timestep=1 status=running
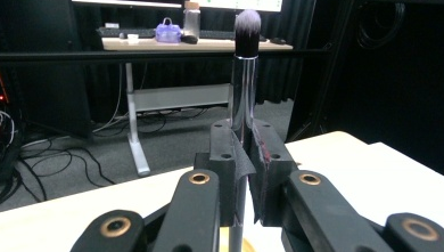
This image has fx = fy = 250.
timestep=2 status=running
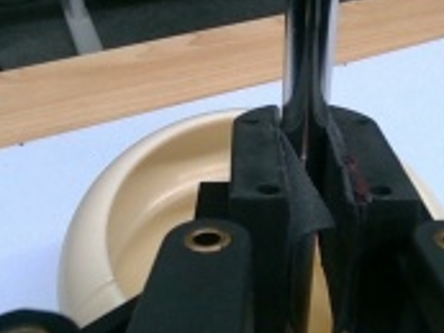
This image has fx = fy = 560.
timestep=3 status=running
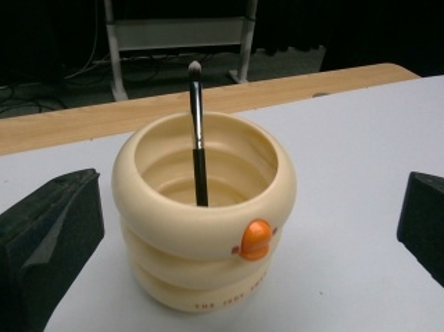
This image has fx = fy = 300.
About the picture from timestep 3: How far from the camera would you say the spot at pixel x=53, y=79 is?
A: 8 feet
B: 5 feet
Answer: B
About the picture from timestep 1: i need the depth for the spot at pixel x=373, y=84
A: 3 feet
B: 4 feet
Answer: B
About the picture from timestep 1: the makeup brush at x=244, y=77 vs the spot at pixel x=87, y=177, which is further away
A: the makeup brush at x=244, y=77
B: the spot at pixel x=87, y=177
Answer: B
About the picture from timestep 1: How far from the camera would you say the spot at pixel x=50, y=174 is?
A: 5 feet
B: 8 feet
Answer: A
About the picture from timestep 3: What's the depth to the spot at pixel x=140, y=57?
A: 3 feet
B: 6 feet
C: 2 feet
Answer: B
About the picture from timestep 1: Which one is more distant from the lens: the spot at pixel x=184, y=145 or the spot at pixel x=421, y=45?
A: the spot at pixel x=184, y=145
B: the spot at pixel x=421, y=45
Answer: A
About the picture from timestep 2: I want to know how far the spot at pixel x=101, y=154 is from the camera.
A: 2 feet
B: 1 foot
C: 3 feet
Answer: B
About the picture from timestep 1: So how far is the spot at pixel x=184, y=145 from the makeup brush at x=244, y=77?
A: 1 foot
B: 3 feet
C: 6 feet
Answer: C
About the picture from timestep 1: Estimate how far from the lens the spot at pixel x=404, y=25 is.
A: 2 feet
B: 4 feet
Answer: B
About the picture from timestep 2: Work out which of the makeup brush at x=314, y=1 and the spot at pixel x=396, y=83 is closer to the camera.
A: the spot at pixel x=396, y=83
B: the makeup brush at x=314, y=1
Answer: B
